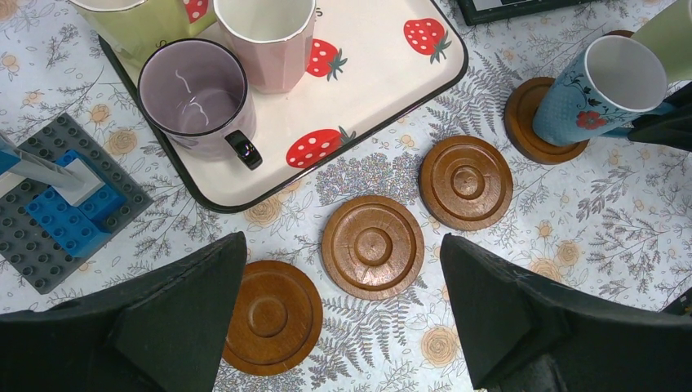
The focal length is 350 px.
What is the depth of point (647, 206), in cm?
43.1
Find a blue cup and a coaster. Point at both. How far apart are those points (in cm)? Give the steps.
Blue cup: pixel (568, 118), depth ≈ 35.5 cm
Coaster: pixel (373, 234), depth ≈ 37.5 cm
Offset in the image plane ≈ 23.1 cm
Depth offset = 37.5 − 35.5 = 2.0 cm
Straight-line distance = √(offset in the image plane² + depth offset²) = √(23.1² + 2.0²) = 23.2 cm
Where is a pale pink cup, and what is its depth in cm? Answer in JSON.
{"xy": [268, 26], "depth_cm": 34.8}
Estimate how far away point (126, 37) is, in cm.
29.6
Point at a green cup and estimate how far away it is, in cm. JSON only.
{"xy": [138, 24], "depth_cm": 28.8}
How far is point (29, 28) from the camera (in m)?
0.373
